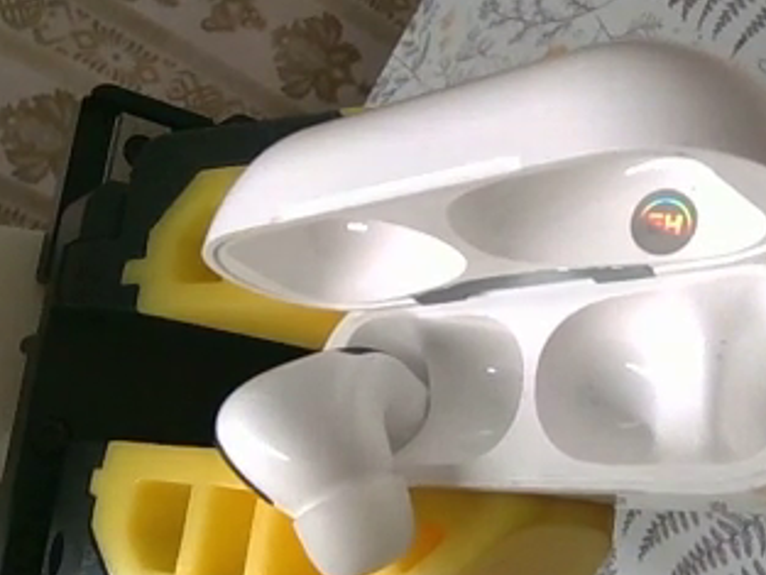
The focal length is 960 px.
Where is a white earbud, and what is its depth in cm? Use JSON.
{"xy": [316, 426], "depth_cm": 9.2}
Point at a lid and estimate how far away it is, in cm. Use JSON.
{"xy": [625, 157], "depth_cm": 7.7}
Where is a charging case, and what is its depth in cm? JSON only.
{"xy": [566, 231], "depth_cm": 9.2}
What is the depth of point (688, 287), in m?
0.092
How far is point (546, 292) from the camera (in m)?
0.099
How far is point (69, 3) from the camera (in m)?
0.626
